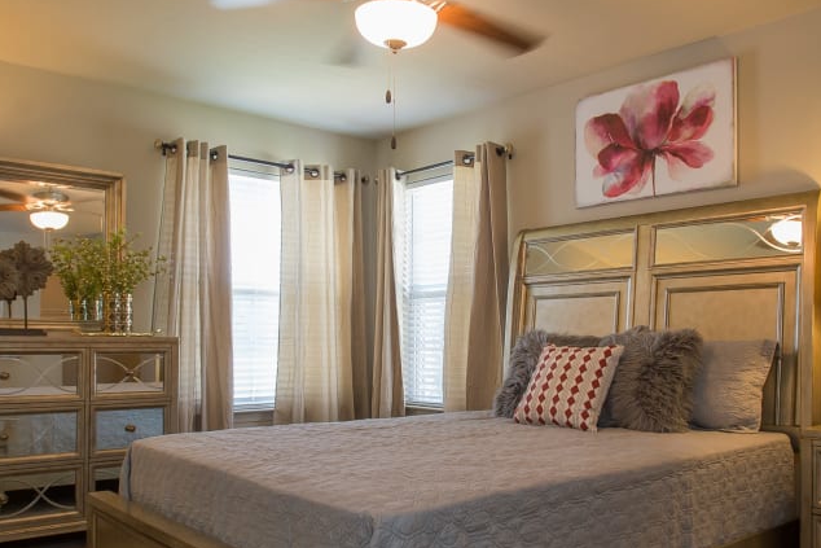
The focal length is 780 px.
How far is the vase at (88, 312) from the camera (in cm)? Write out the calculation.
Endpoints: (87, 297), (87, 331)
True size ≈ 18.3 cm
Size in pixels = 331 - 297 = 34 px
Depth = focal length · true size / size in pixels = 780 · 18.3 / 34 = 419.8 cm
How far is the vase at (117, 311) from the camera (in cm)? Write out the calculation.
Endpoints: (117, 293), (117, 334)
True size ≈ 22.5 cm
Size in pixels = 334 - 293 = 41 px
Depth = focal length · true size / size in pixels = 780 · 22.5 / 41 = 428.0 cm
